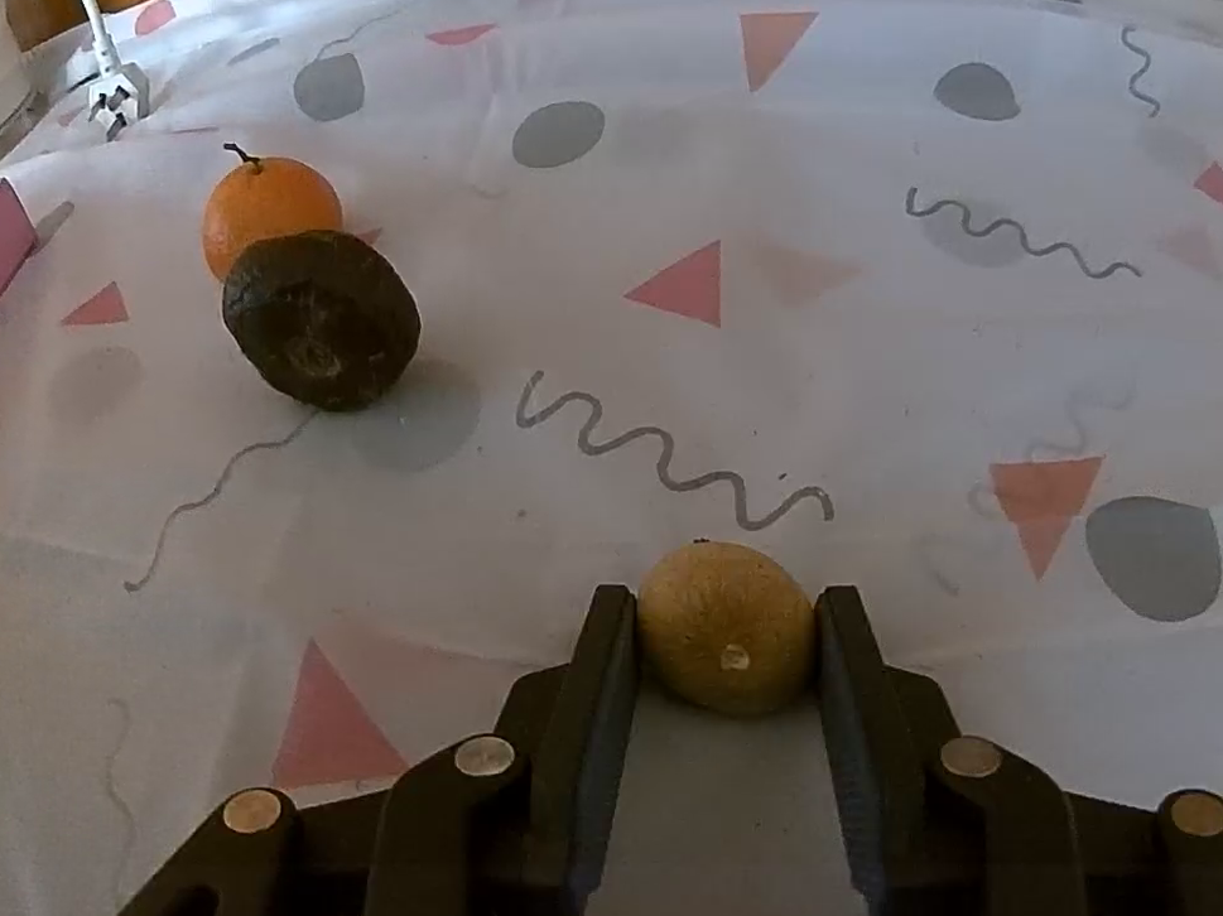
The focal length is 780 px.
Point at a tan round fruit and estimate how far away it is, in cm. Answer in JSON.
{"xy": [727, 637], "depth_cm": 10.7}
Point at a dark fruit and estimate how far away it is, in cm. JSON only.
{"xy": [323, 319], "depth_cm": 14.0}
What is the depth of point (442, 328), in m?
0.175
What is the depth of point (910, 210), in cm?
20.2
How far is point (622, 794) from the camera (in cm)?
10.5
